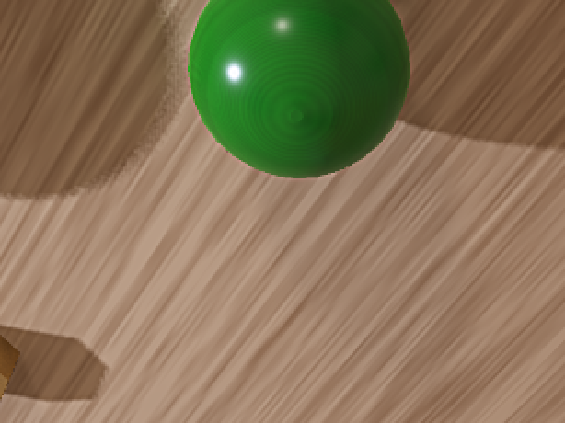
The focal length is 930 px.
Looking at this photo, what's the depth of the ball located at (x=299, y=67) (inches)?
9.7 in.
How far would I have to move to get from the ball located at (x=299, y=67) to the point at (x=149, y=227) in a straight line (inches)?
5.0 in.
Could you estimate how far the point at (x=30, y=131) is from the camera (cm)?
33.3 cm.
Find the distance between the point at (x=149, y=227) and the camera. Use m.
0.352 m.
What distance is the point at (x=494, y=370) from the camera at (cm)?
38.2 cm.
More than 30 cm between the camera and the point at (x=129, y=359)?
Yes.
